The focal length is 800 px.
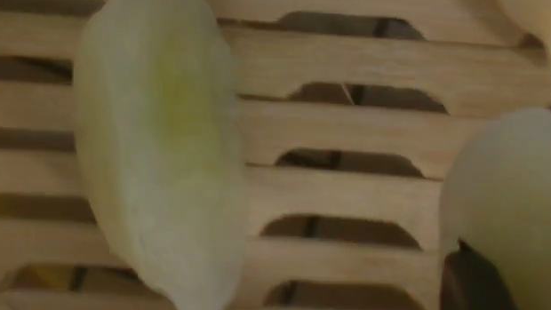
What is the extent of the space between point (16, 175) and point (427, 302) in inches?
3.47

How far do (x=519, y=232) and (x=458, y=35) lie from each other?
6.3 centimetres

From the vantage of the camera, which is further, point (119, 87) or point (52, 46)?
point (52, 46)

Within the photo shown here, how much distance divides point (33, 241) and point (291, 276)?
0.054m

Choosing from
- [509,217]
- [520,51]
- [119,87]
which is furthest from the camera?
[520,51]

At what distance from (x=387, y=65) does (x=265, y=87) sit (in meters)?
0.025

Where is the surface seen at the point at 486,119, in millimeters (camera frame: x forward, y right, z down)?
(163, 43, -7)

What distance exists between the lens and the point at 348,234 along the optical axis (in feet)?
0.551

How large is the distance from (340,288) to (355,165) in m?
0.026

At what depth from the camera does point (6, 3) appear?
16.4 centimetres

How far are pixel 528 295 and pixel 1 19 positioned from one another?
11.4cm

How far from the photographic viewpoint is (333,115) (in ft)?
0.539

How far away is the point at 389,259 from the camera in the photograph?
0.544 feet

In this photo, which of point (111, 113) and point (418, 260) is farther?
point (418, 260)

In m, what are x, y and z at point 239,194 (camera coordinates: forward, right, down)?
(0.162, -0.007, 0.008)

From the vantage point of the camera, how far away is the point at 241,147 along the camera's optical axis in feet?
0.537

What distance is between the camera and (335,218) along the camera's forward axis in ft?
0.550

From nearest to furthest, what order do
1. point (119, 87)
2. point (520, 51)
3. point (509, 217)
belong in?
point (509, 217) < point (119, 87) < point (520, 51)

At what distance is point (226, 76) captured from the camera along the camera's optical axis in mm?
160

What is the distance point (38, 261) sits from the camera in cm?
16.7

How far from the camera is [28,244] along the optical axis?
16.7 cm

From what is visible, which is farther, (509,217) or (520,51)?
(520,51)

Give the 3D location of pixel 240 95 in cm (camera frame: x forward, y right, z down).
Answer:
(16.4, -0.7, -1.2)
